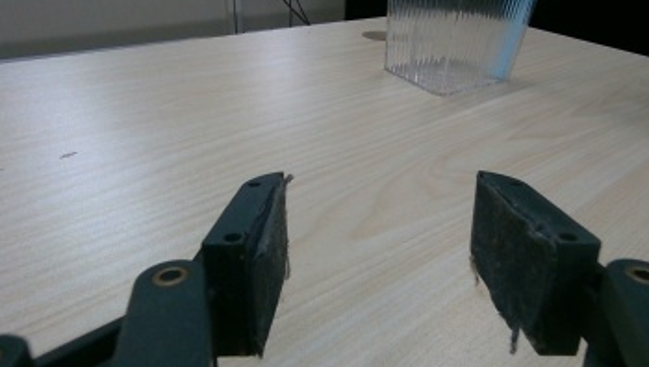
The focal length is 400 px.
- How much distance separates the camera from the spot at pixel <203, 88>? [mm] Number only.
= 336
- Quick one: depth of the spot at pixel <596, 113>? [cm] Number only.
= 32.7
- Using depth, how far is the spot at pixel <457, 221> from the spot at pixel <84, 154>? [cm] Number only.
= 21.6
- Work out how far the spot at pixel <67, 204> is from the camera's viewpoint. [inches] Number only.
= 8.1
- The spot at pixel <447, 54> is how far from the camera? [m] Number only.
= 0.317
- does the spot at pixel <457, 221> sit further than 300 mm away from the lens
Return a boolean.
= false
